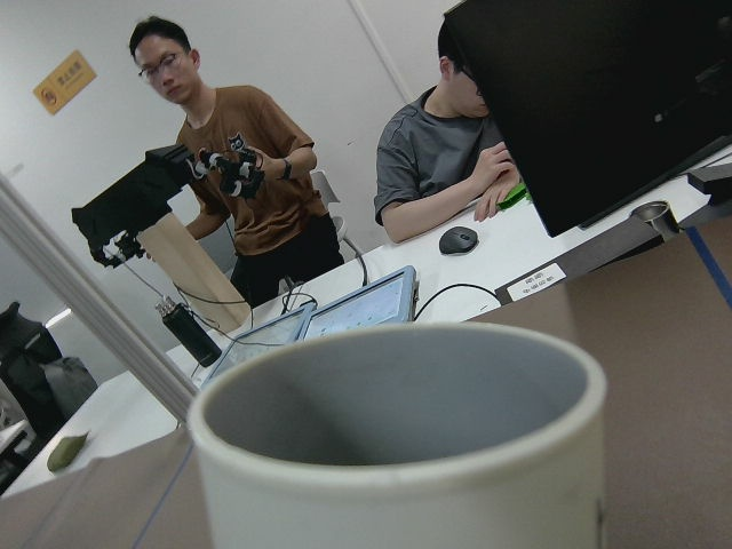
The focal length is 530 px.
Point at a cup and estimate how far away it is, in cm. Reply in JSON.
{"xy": [405, 435], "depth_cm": 15.3}
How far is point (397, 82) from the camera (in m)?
2.436
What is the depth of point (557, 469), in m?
0.088
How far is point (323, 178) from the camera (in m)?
2.051
